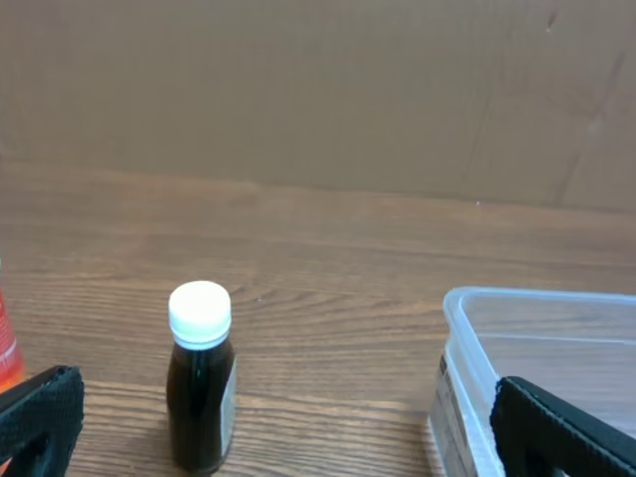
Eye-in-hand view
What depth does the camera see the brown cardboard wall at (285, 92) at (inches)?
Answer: 21.5 in
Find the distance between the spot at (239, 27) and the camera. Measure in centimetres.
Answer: 50.5 cm
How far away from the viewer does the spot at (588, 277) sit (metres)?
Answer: 0.483 m
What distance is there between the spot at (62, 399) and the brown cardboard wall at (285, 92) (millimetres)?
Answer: 512 mm
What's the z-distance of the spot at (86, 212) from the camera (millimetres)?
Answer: 480 mm
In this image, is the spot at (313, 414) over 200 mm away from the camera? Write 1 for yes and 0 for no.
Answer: 1
